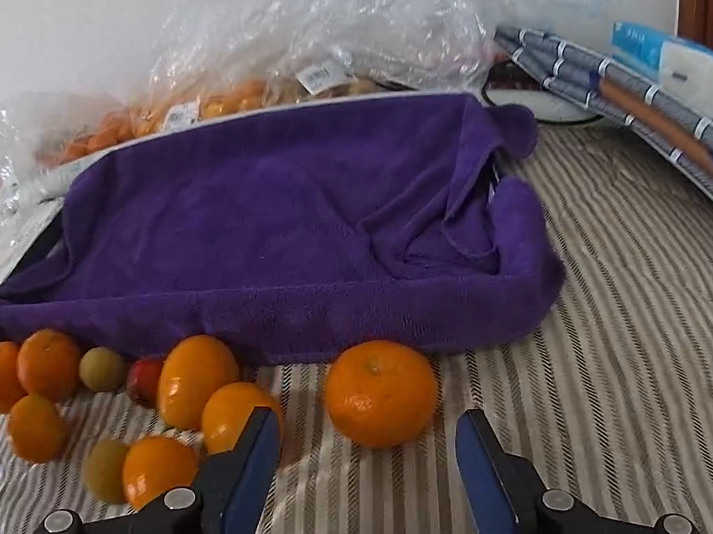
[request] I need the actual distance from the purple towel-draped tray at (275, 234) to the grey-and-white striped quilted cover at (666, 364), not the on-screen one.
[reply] 8.5 inches
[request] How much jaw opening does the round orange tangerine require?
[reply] 1.6 inches
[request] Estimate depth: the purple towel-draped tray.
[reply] 9.5 inches
